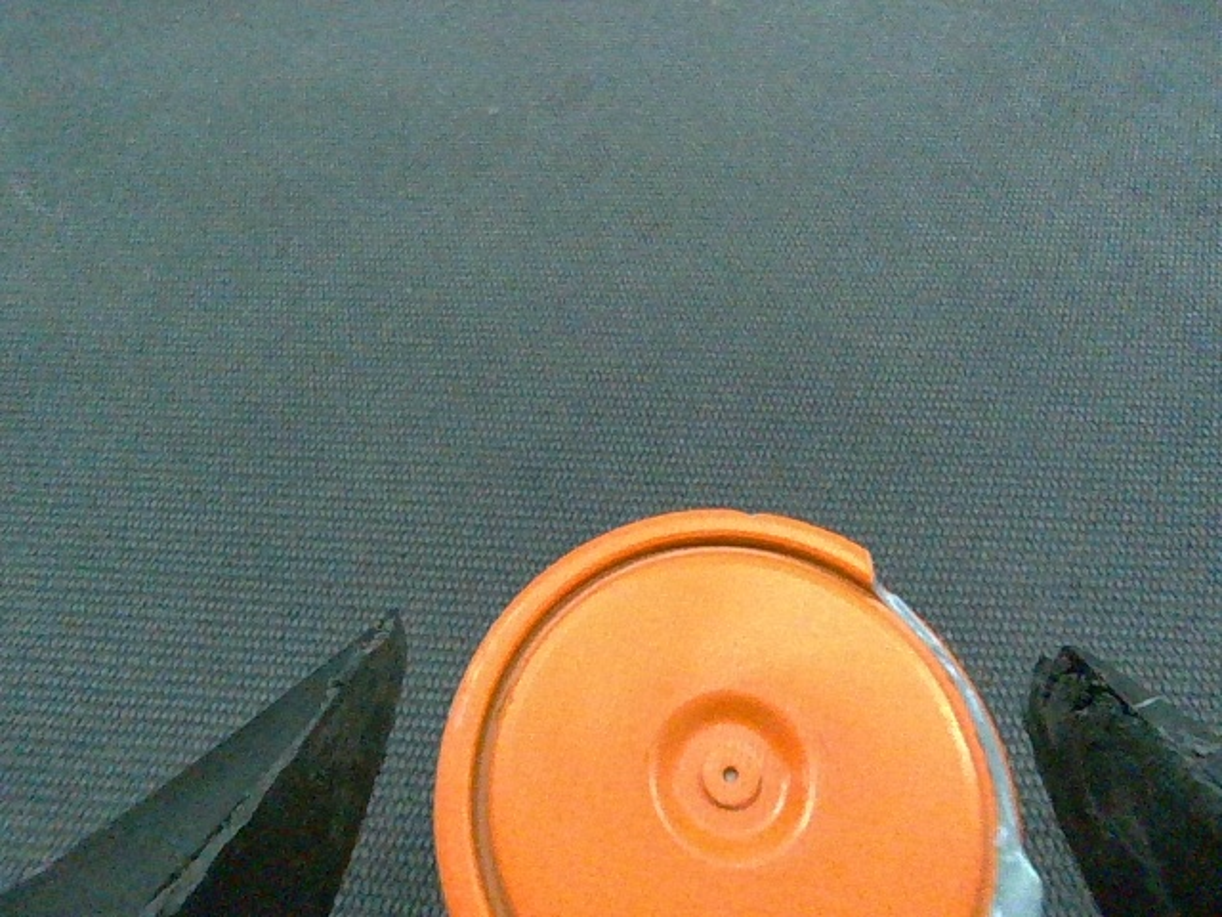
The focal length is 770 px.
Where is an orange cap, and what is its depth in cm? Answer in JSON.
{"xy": [701, 726], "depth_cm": 7.1}
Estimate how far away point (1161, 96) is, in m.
0.239
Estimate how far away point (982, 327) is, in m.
0.186
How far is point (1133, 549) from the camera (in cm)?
15.1
